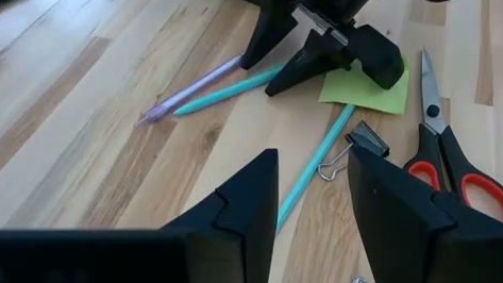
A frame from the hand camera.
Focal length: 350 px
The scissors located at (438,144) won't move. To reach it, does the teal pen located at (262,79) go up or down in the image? Down
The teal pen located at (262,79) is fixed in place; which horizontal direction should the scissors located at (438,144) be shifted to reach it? Left
